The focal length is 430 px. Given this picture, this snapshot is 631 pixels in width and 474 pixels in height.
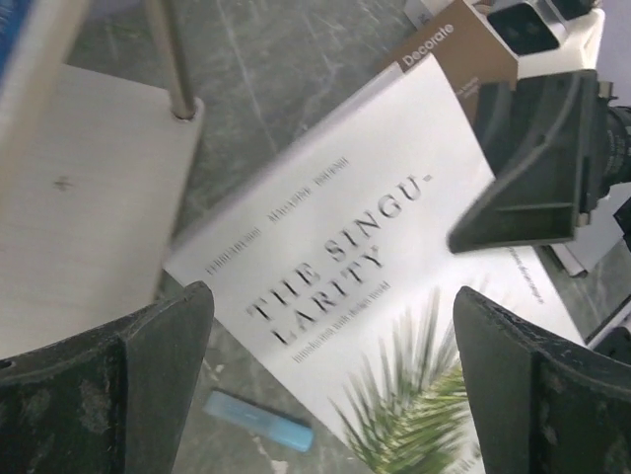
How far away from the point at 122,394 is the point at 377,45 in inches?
24.82

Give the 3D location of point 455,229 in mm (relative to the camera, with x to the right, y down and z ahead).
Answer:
(83, -4, 243)

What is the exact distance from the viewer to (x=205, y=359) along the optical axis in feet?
1.566

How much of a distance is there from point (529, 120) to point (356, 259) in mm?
140

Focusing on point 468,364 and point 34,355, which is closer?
point 34,355

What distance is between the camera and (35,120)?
17.8cm

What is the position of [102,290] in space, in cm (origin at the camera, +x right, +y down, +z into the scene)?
(-20.2, 5.1, 41.9)

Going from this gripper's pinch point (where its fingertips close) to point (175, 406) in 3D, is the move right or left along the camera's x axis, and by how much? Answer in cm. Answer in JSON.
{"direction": "left", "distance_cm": 4.5}

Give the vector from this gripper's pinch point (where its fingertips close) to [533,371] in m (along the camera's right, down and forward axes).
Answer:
(0.037, 0.008, -0.069)

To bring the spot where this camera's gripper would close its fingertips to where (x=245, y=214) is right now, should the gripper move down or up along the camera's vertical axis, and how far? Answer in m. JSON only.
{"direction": "up", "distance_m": 0.030}

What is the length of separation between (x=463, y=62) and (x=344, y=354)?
0.459 m

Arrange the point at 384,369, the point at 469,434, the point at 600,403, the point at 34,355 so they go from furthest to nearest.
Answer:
the point at 469,434
the point at 384,369
the point at 34,355
the point at 600,403

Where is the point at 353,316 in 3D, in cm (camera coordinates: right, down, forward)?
(2.2, 4.6, 24.4)

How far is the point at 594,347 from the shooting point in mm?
546

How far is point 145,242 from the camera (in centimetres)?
43.7

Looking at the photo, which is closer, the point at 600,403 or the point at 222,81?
the point at 600,403

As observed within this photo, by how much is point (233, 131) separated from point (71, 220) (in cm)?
21.5

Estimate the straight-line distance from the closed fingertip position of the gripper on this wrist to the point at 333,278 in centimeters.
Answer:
8.9

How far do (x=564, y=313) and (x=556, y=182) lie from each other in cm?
10.0

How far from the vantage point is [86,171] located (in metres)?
0.447

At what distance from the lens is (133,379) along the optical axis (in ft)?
0.318

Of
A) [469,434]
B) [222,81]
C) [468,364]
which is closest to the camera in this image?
[468,364]

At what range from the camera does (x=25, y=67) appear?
16.9 centimetres

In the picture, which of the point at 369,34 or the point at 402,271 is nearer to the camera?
the point at 402,271

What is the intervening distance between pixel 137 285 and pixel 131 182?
0.353ft

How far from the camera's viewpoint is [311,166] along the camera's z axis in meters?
0.223

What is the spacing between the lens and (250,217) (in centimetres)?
22.6
